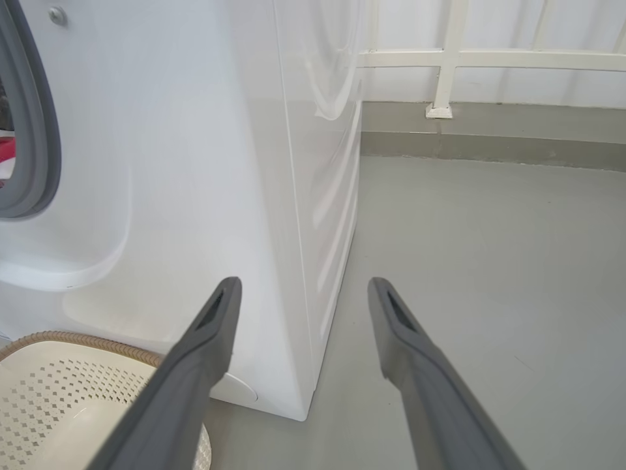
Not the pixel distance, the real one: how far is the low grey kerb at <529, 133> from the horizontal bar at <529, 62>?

17.4cm.

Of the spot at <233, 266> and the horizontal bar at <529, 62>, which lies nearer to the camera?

The spot at <233, 266>.

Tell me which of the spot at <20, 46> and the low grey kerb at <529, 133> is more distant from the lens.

The low grey kerb at <529, 133>.

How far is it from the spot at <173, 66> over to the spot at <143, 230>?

11.4cm.

